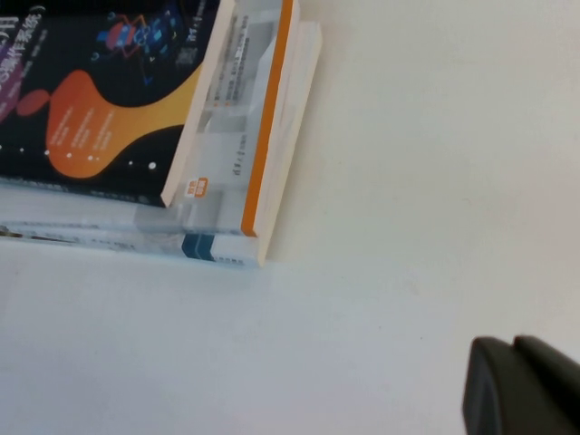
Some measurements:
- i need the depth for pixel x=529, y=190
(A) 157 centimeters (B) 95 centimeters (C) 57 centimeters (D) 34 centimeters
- (D)
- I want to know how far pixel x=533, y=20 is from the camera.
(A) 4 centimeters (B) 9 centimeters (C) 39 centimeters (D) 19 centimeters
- (C)
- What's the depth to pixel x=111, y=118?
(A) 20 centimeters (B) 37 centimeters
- (B)
